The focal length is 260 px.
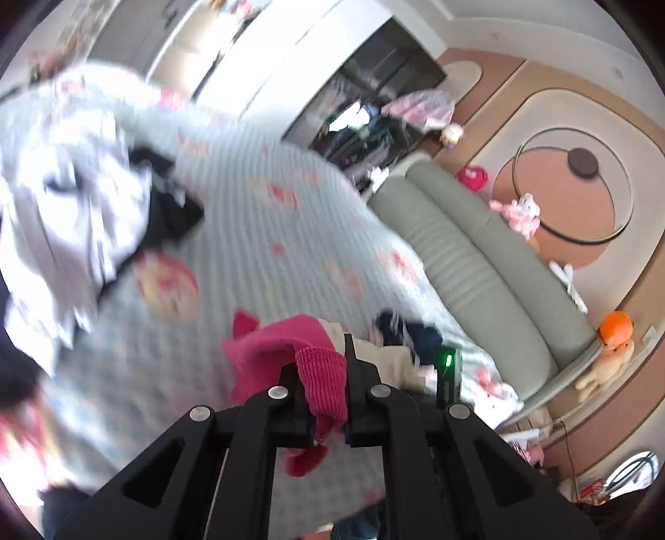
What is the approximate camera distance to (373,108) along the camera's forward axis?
1852 millimetres

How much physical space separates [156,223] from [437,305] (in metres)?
0.92

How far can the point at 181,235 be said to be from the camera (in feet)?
1.22

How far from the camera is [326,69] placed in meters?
1.50

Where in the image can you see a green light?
(447,365)

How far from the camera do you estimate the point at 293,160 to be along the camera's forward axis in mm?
1034

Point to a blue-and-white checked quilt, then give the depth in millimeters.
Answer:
[258,215], 645 millimeters

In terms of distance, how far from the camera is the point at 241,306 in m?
0.41

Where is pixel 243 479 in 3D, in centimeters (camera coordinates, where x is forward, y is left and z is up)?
(4.1, 1.8, -4.4)

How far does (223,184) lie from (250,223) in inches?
6.14

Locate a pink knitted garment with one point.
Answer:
[270,353]

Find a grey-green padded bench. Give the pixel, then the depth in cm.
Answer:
(478, 269), 99.4 cm

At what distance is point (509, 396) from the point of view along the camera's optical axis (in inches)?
24.44

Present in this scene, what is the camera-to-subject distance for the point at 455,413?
0.201ft

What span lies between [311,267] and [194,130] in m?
0.63

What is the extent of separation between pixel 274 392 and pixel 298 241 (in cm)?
64.1

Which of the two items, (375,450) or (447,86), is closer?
(375,450)

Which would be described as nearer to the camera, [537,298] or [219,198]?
[219,198]

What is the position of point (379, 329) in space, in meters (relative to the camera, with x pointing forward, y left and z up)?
(0.587, -0.124, -0.121)

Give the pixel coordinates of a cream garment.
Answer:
(391,359)

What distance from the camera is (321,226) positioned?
2.824 feet

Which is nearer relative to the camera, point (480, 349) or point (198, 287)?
point (198, 287)
